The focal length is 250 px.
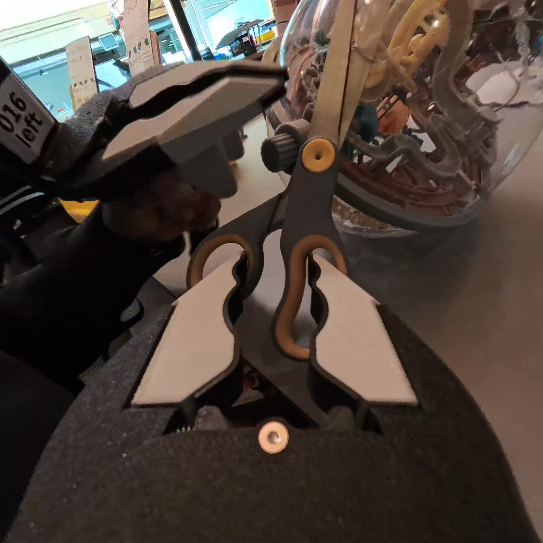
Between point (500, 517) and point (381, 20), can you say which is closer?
point (500, 517)

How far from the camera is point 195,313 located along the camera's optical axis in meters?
0.091

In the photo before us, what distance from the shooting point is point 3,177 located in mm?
1618

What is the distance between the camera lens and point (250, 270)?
0.430 ft

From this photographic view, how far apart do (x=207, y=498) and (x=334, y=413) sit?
31mm

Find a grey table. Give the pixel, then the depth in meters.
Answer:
(517, 303), 0.168 meters

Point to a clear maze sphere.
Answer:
[468, 124]

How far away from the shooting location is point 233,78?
0.120m

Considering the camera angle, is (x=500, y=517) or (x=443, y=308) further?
(x=443, y=308)

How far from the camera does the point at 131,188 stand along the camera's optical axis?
0.143 m

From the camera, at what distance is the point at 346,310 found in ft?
0.298

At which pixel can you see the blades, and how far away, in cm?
(341,75), 11.5 cm

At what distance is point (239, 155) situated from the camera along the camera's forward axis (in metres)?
0.182

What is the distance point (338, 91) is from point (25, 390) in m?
0.293

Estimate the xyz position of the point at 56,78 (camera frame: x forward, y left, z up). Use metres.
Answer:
(4.774, 3.811, 3.441)

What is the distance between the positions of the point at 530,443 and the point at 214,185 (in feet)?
0.736

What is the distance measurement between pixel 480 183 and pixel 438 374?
0.139 m

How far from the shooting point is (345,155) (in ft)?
0.464

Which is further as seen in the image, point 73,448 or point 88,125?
point 88,125

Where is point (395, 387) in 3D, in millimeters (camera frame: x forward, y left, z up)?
(64, -33, -31)
